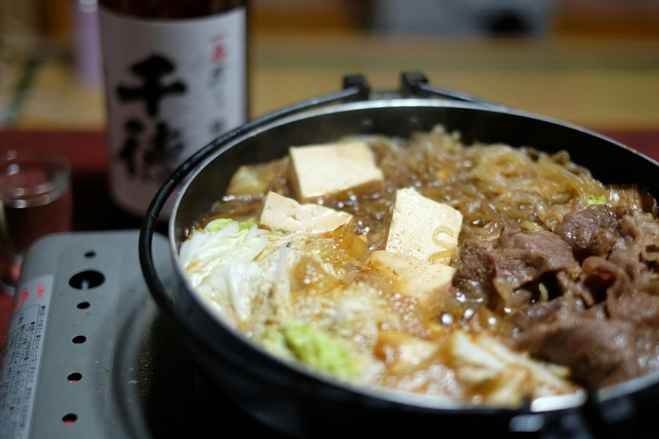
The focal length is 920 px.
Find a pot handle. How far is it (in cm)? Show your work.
Location: (188, 165)
Opposite edges: (141, 254), (358, 74)
Size in the image = √((358 - 141)² + (254 - 74)²) = 282 px
Real size ≈ 14.5 cm
Depth = focal length · real size / size in the image = 920 · 14.5 / 282 = 47.3 cm
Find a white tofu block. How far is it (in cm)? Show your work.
Location: (300, 216)
Opposite edges: (261, 211), (351, 222)
Size in the image = √((351 - 261)² + (222 - 211)²) = 91 px
Real size ≈ 5.0 cm
Depth = focal length · real size / size in the image = 920 · 5.0 / 91 = 50.5 cm
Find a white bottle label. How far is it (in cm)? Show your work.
Location: (168, 95)
Opposite edges: (120, 205), (201, 18)
Size in the image = √((201 - 120)² + (205 - 18)²) = 204 px
Real size ≈ 14.0 cm
Depth = focal length · real size / size in the image = 920 · 14.0 / 204 = 63.1 cm
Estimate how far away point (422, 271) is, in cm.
45.4
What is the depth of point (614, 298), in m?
0.428
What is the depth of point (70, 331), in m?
0.482
